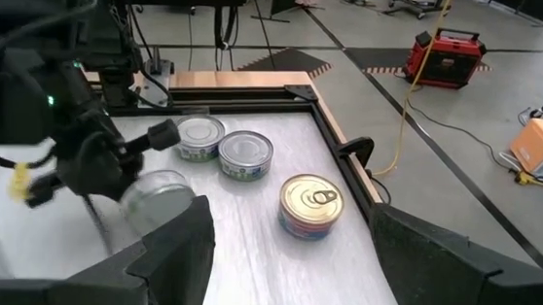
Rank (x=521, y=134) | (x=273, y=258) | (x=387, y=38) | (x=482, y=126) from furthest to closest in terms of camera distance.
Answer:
(x=387, y=38)
(x=482, y=126)
(x=521, y=134)
(x=273, y=258)

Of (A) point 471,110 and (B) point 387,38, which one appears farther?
(B) point 387,38

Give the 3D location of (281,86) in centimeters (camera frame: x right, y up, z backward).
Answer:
(2.2, 14.1, -68.1)

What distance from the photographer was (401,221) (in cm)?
8.6

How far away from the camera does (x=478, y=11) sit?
15.318ft

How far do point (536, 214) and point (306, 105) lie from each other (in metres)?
1.82

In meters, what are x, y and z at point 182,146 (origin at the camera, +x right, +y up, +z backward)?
(-0.139, 0.010, -0.490)

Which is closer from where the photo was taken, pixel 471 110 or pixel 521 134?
pixel 521 134

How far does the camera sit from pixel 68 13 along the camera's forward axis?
29.5 cm

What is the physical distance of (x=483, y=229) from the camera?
5.274ft

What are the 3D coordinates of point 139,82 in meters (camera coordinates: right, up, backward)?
(-0.261, 0.140, -0.620)

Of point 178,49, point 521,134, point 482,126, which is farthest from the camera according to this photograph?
point 178,49

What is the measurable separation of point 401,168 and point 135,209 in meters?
1.80

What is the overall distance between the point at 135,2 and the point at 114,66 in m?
0.32

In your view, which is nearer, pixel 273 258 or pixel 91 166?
pixel 91 166

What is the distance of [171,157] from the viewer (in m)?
0.51

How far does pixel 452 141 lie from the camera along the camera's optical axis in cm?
216.1

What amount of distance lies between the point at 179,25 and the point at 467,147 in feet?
8.75

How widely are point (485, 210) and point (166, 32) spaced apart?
2.81 m

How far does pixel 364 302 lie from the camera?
0.36 m

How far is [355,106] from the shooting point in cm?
234.9

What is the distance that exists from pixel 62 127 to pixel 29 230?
17.4 cm

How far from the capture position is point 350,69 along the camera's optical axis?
279.3 centimetres
